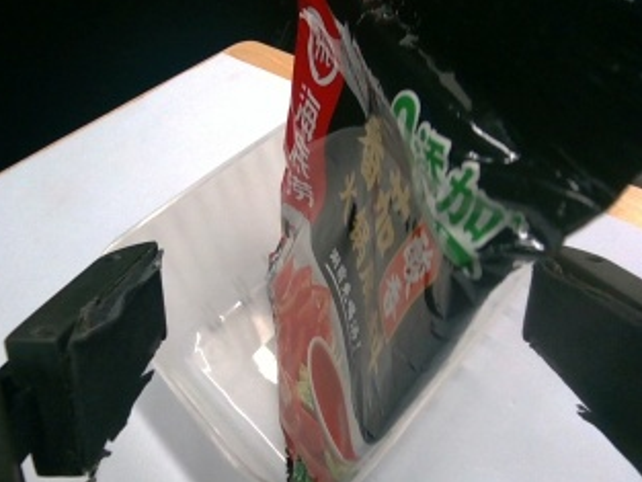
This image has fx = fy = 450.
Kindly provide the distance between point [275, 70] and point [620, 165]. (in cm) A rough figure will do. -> 47 cm.
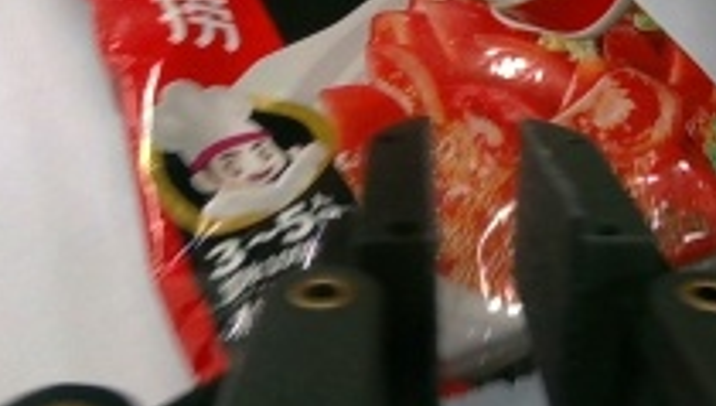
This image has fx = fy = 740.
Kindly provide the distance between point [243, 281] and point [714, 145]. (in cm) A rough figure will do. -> 11 cm.
